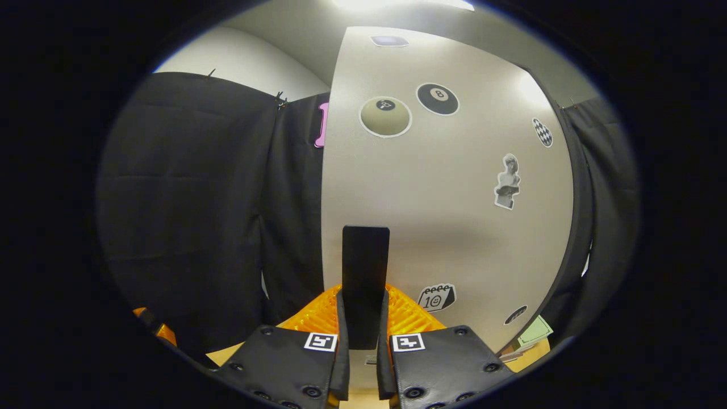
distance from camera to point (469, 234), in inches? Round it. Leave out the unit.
6
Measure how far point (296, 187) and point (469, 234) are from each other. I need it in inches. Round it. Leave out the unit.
28
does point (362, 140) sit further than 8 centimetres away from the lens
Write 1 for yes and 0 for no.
1
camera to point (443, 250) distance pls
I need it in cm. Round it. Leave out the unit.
15
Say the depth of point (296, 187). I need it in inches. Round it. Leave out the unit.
28
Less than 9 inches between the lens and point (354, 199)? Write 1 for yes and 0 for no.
1
